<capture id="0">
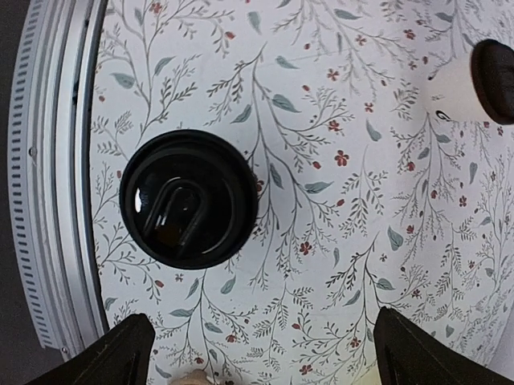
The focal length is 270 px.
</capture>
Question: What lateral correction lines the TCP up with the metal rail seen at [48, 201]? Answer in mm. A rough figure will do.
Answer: 250 mm left

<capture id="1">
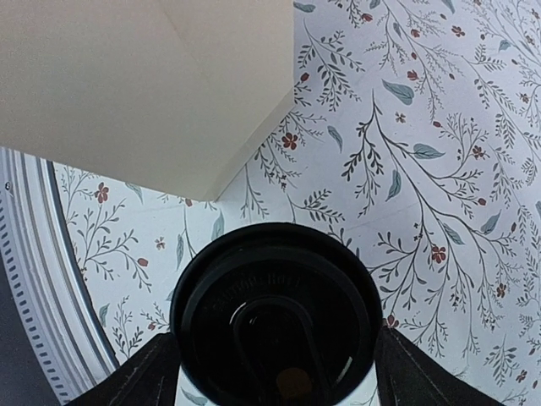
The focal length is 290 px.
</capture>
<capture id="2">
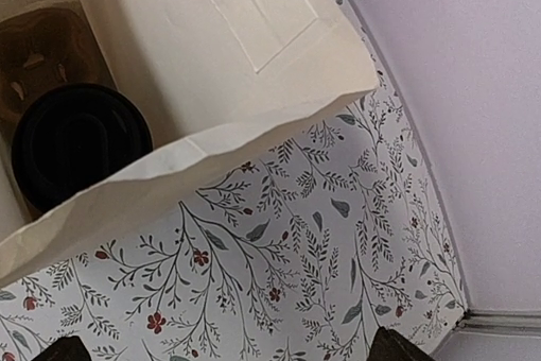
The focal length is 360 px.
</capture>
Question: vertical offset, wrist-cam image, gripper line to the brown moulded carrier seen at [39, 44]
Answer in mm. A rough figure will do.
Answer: 71 mm up

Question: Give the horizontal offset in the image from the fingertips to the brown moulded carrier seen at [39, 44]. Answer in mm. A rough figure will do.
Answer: 170 mm left

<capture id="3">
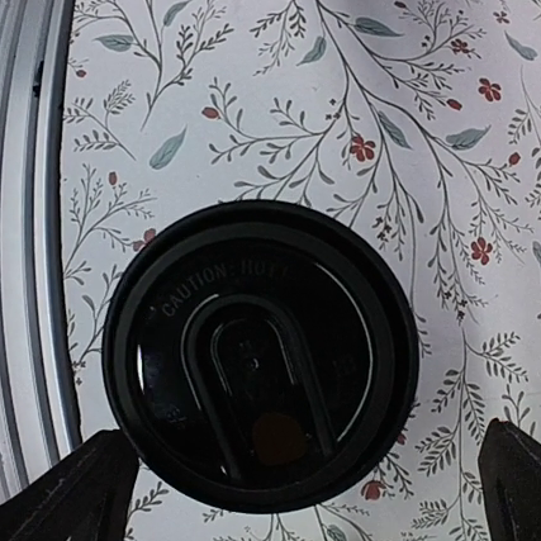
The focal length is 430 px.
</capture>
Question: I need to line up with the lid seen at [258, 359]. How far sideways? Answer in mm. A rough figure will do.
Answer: 11 mm left

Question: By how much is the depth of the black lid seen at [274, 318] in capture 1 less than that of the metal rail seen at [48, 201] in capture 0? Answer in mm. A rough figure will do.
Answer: 151 mm

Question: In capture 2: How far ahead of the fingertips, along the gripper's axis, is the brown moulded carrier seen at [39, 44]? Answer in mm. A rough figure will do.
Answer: 254 mm

